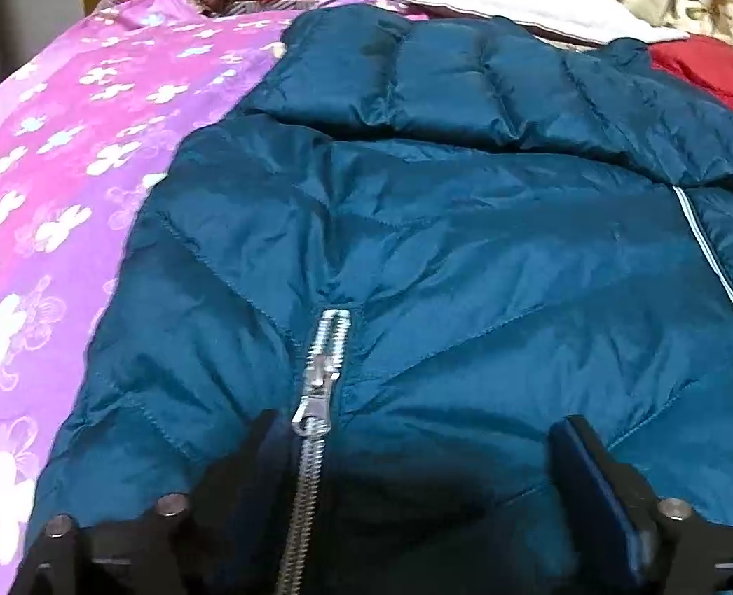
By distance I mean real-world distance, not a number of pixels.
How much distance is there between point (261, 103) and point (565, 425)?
19.1 cm

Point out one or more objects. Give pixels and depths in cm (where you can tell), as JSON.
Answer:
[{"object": "teal quilted puffer jacket", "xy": [462, 250], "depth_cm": 14.9}, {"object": "pink bedspread", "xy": [7, 194]}]

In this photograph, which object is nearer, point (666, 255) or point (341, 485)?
point (341, 485)

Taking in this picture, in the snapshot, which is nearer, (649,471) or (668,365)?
(649,471)

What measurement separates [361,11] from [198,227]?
213 mm

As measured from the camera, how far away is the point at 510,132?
0.195 meters

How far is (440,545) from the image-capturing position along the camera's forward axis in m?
0.090

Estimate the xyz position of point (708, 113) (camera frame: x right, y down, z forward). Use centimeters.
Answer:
(23.7, -13.8, 21.5)

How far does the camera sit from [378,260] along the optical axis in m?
0.148

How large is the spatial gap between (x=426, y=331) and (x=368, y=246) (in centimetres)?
3.9

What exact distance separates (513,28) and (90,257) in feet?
1.402

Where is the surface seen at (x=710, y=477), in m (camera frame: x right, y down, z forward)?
(0.094, 0.050, 0.084)

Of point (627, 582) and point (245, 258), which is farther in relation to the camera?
point (245, 258)

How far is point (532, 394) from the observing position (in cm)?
11.2

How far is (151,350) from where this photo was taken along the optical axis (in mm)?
114

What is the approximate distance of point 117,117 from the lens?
298 mm

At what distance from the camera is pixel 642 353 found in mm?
116

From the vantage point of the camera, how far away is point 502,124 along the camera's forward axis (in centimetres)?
19.5
